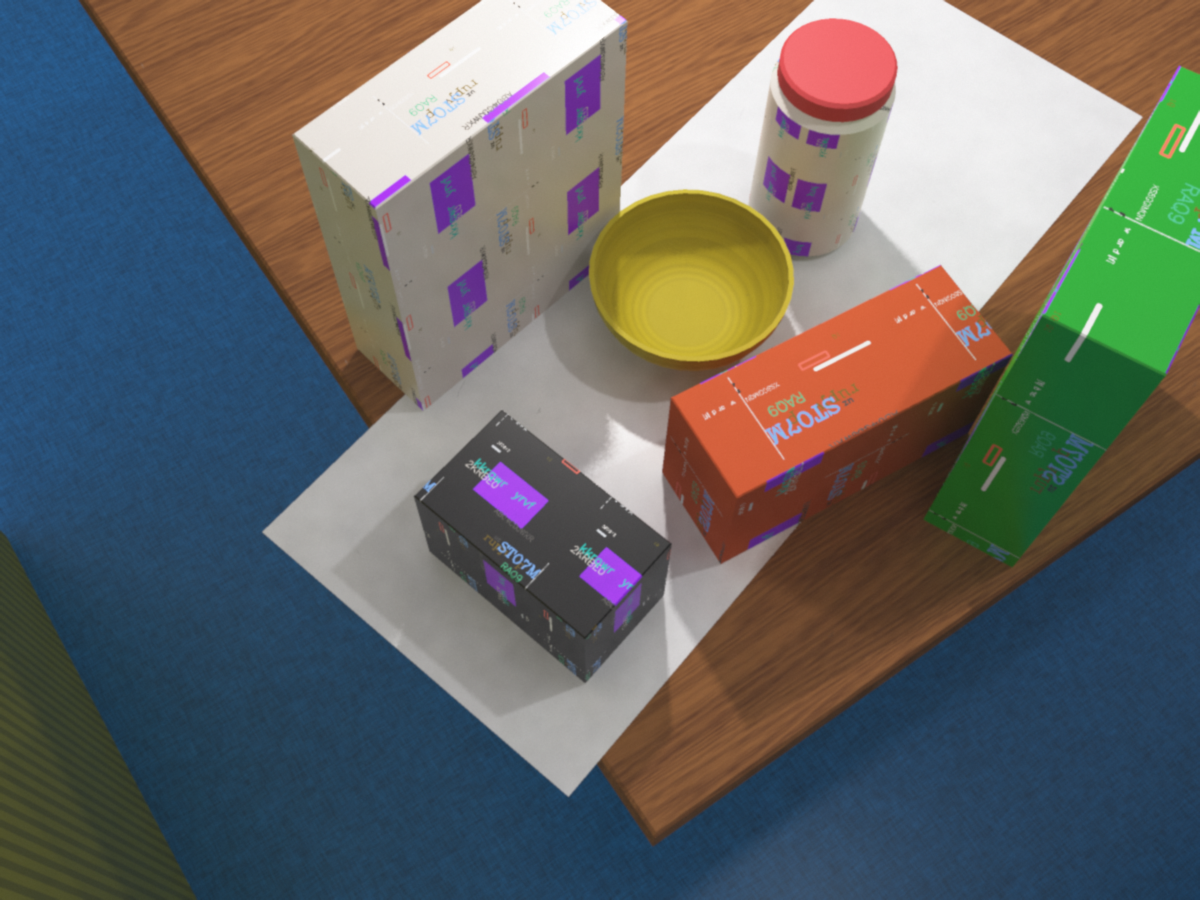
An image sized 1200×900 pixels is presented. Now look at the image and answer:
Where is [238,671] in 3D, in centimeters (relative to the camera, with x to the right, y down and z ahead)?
(-45.4, 27.8, 166.4)

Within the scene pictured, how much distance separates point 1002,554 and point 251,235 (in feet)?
1.646

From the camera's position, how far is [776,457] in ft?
2.224

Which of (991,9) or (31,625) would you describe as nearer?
(991,9)

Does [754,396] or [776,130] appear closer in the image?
[754,396]

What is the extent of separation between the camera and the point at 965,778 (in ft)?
5.291

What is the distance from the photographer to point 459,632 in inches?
28.82

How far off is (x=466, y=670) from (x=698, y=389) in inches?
7.82

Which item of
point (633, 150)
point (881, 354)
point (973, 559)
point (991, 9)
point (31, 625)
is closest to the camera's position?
point (881, 354)

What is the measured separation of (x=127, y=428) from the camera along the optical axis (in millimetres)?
1813

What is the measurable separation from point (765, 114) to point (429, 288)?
0.227m

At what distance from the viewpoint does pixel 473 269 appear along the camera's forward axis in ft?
2.363

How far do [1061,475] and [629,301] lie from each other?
288 millimetres

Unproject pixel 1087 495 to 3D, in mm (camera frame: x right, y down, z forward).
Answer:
(285, 27, 773)

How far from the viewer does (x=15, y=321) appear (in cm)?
188.6

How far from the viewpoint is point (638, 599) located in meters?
0.693

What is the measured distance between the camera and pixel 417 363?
0.745 meters
